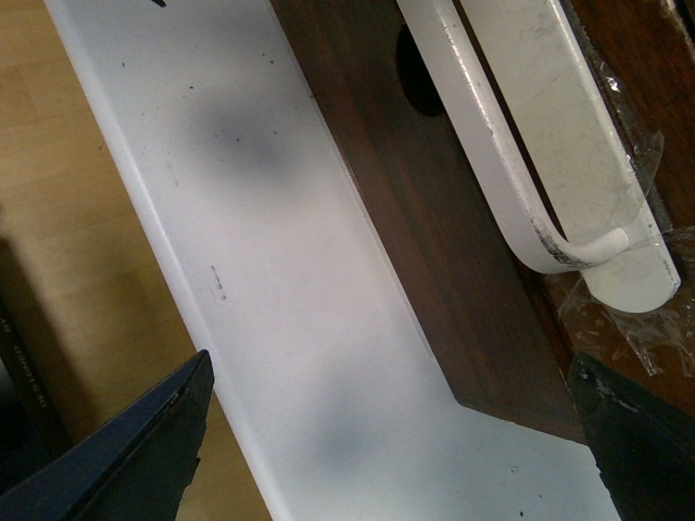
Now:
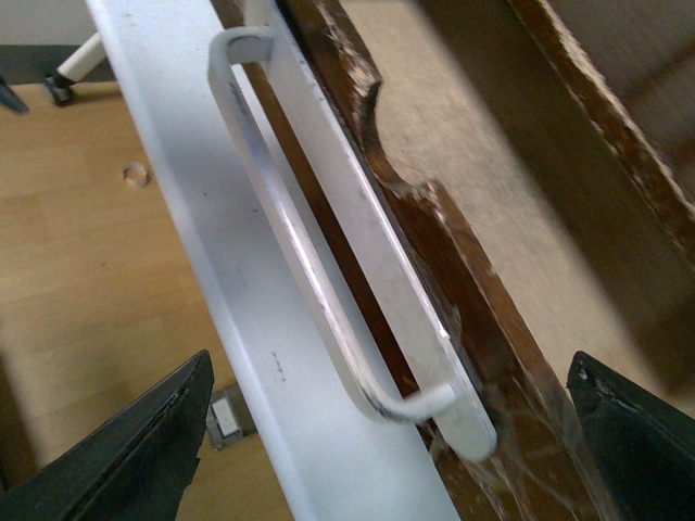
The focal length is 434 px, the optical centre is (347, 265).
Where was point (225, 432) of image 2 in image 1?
hidden
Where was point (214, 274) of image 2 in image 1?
[139, 169]
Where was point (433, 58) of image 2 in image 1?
out of view
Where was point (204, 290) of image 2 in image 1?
[129, 189]
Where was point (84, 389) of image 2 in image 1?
[93, 275]
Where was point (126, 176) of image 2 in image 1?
hidden
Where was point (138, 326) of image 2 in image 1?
hidden
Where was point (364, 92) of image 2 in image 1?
out of view
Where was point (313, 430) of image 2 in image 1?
[258, 353]
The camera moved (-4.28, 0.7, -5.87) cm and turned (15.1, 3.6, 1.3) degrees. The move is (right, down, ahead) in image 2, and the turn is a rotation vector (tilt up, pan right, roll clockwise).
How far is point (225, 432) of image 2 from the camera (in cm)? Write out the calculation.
In image 1: hidden, so can't triangulate
Depth by eye ~ 96.1 cm
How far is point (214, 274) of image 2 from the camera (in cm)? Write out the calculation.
In image 1: (139, 169)
Lens distortion: small
Corrected for the turn = (139, 169) rotated by (-15.1, -3.6, -1.3) degrees = (108, 289)
Parallax in x = 108 - 214 = -106 px
Pixels from centre = 108 - 347 = -239 px
Depth = (focal length * move right - pixels from centre * move ahead) / parallax = (434 * (-4.28) - (-239) * (-5.87)) / (-106) = (-1857.52 - 1402.93) / (-106) = -3260.45 / (-106) = 30.8 cm
